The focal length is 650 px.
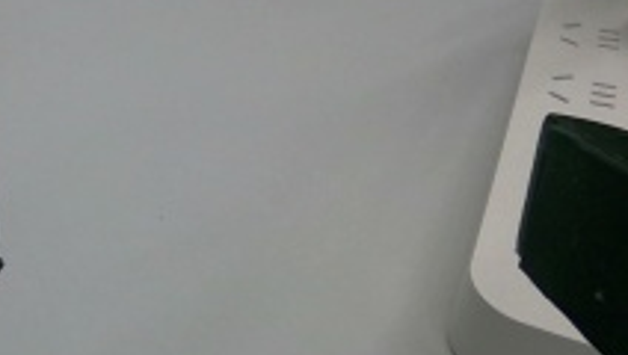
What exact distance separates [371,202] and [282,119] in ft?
0.214

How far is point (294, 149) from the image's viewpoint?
278 mm

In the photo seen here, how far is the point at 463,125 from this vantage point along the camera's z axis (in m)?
0.294

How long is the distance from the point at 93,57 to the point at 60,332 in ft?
0.592

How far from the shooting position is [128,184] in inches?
10.15

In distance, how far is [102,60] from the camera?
331mm

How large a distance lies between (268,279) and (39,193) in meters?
0.105

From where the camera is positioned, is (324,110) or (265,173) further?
(324,110)

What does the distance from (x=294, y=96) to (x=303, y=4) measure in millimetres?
95

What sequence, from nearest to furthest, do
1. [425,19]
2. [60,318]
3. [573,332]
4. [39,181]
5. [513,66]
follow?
[573,332] → [60,318] → [39,181] → [513,66] → [425,19]

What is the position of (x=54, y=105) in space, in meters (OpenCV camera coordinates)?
(-0.127, -0.036, 0.301)

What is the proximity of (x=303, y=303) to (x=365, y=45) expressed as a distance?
17.3 centimetres

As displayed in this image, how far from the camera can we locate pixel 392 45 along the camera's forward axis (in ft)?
1.134

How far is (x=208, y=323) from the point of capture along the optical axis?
0.680ft

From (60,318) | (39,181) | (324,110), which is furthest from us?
(324,110)

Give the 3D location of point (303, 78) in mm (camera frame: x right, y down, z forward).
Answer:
(-6, -49, 320)

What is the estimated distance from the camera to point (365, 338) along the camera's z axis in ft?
0.677

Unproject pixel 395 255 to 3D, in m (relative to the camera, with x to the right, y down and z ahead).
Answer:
(0.028, 0.028, 0.234)

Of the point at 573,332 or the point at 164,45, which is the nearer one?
the point at 573,332

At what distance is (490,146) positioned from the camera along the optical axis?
0.282m

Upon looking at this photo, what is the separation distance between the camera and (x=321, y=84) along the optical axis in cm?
31.7

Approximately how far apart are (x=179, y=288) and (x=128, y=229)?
0.122 ft

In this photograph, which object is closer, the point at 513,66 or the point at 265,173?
the point at 265,173
